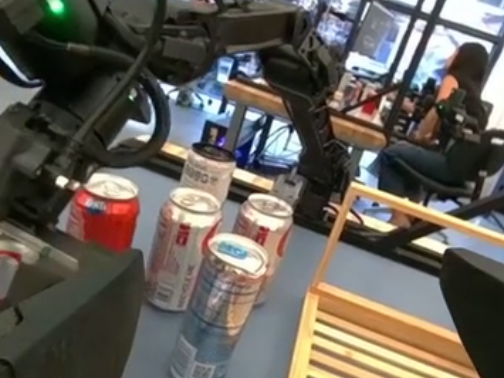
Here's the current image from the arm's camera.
Please estimate how far the blue-topped can at column 234, row 263 lies ahead of the gripper tips along its pointing axis.
A. 224 millimeters
B. 366 millimeters
C. 84 millimeters
D. 137 millimeters

A

How far is the silver cola can at column 190, row 212 from my fingertips?
A. 1150 millimeters
B. 196 millimeters
C. 354 millimeters
D. 638 millimeters

C

Left/right offset of the blue-topped can at column 234, row 263 with respect to the end effector?
A. 23 millimeters left
B. 23 millimeters right

A

